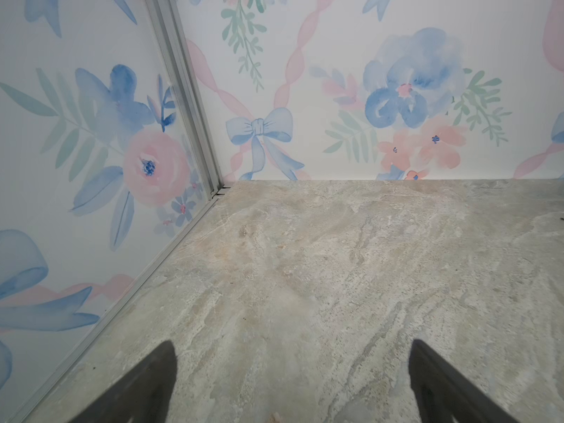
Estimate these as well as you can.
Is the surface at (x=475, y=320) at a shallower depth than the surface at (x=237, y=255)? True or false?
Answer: True
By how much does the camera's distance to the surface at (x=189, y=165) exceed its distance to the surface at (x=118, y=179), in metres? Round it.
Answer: 0.14
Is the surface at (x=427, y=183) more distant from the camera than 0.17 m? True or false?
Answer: True
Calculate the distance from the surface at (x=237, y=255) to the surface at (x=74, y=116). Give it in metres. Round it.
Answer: 0.25
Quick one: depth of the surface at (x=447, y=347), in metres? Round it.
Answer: 0.19
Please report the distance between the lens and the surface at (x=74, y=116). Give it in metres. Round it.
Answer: 0.30
